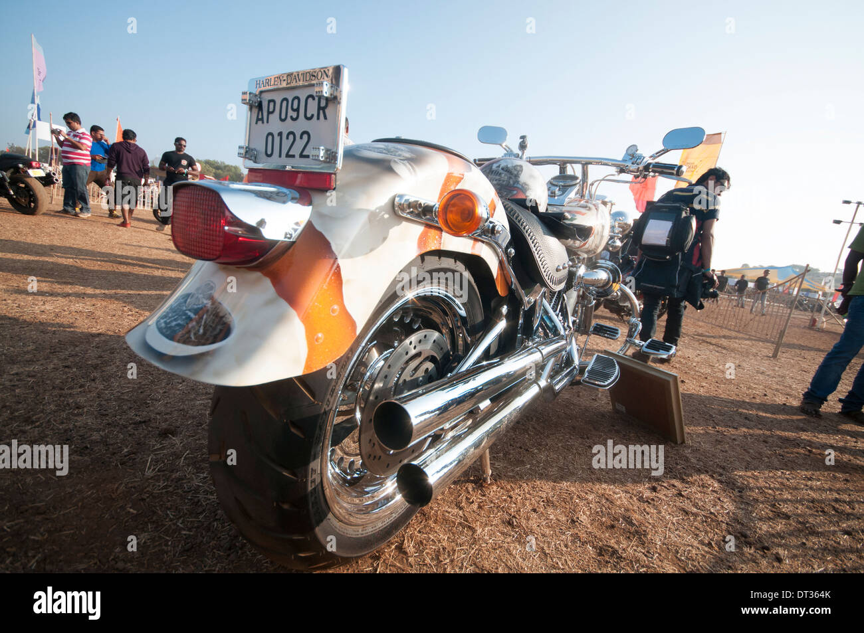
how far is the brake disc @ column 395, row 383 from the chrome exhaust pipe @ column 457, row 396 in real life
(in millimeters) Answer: 171
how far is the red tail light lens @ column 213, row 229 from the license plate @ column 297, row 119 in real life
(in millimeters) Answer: 302
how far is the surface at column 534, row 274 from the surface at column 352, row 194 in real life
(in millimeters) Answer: 747
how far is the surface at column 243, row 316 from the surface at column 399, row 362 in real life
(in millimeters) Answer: 393
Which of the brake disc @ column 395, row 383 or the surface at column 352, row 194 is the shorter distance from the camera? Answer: surface at column 352, row 194
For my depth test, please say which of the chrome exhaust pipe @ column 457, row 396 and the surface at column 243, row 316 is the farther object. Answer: chrome exhaust pipe @ column 457, row 396
